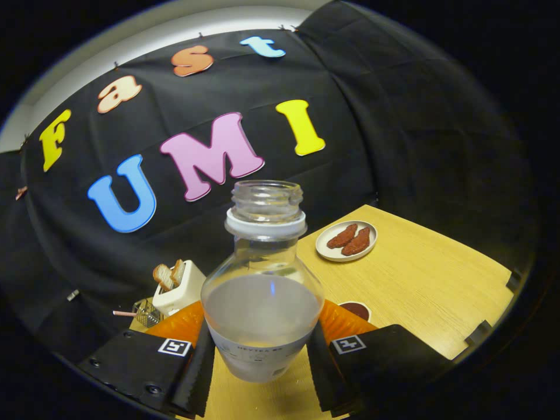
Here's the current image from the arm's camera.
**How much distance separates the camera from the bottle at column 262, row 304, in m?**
0.076 meters

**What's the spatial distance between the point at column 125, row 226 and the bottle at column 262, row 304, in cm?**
80.4 centimeters

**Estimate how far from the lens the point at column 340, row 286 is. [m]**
0.429 meters

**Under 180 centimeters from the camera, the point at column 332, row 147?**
Yes

